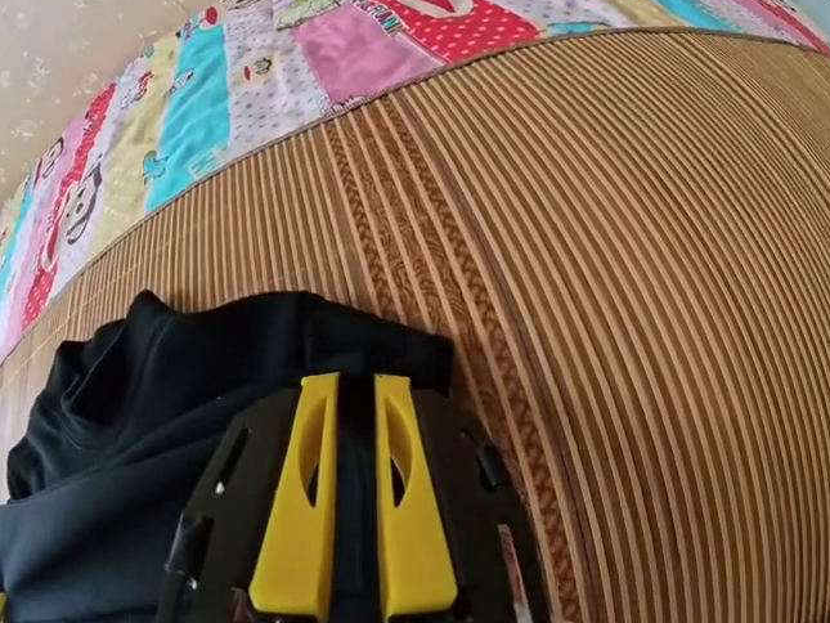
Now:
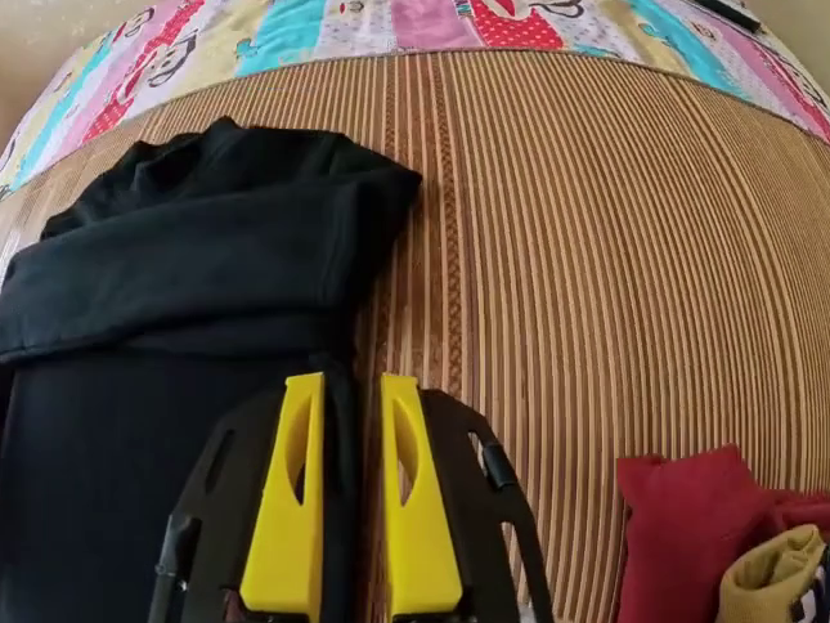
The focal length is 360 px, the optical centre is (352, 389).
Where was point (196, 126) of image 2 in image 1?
[118, 306]
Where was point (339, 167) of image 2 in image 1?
[319, 359]
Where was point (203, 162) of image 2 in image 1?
[134, 382]
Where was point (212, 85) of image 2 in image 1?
[126, 232]
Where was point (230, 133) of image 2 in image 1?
[155, 323]
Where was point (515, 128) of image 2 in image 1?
[554, 184]
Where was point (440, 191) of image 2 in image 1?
[490, 349]
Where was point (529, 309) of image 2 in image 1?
[670, 526]
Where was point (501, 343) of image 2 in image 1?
[638, 591]
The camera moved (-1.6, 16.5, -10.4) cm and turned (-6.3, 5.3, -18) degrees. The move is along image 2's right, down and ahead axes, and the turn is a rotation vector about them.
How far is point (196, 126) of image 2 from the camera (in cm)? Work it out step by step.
Match in image 1: (118, 306)
Lens distortion: too large to triangulate
Estimated depth ≈ 41.5 cm
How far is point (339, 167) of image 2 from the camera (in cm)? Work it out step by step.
Match in image 1: (319, 359)
Lens distortion: too large to triangulate
Estimated depth ≈ 31.3 cm
